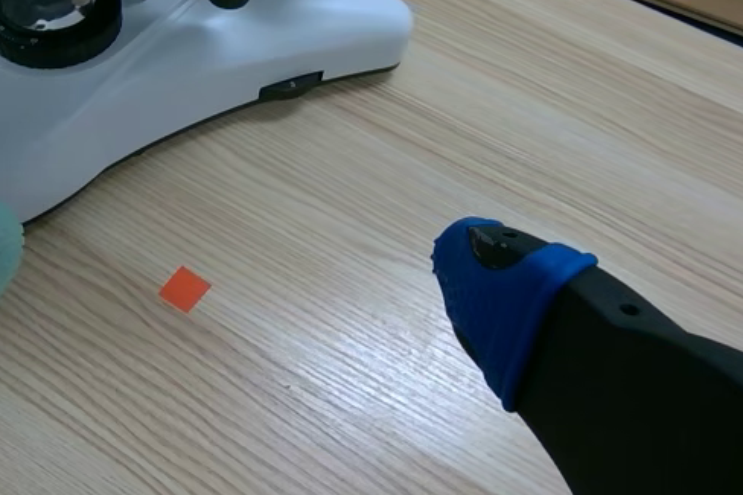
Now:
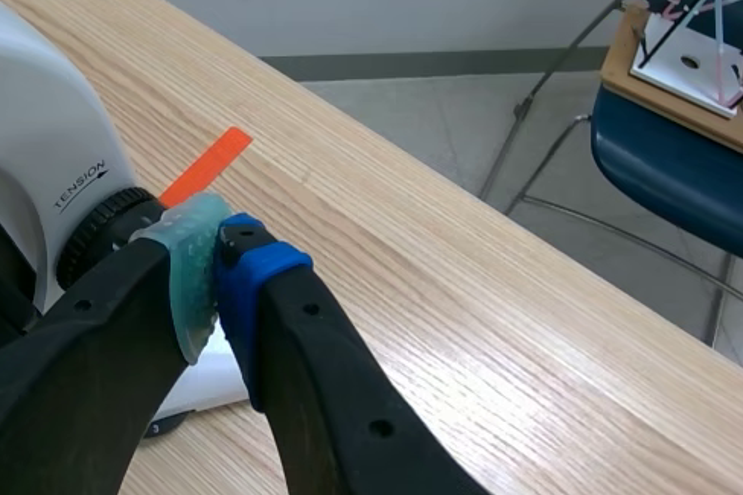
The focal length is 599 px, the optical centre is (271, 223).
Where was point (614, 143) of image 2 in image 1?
hidden
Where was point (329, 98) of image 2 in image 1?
hidden
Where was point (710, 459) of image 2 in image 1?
out of view
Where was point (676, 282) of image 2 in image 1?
hidden
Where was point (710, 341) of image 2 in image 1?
hidden
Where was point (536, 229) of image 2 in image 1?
hidden
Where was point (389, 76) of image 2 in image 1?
hidden
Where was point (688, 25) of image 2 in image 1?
out of view
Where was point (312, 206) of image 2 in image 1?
out of view
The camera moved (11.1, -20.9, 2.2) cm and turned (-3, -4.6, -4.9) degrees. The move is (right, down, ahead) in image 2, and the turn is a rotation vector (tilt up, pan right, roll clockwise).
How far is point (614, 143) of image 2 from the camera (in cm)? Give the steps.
Same point in image 1: hidden, so can't triangulate
Depth by eye ≈ 84.4 cm
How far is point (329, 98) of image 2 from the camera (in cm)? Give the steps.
Same point in image 1: hidden, so can't triangulate
Depth by eye ≈ 141.2 cm
